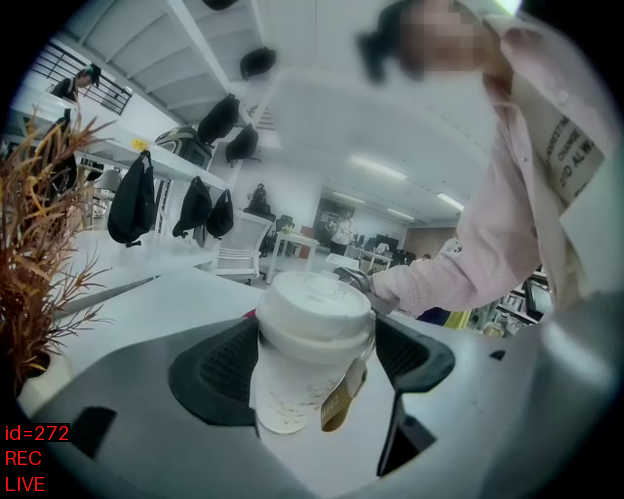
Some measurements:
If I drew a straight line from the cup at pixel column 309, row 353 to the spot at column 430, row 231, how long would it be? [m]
6.37
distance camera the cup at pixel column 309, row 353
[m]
0.06
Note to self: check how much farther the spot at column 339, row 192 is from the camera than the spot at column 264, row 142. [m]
1.52
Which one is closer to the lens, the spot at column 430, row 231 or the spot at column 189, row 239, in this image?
spot at column 189, row 239
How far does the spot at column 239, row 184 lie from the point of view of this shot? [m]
4.21
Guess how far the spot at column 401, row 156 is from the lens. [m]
2.50
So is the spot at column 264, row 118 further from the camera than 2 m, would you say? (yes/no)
yes
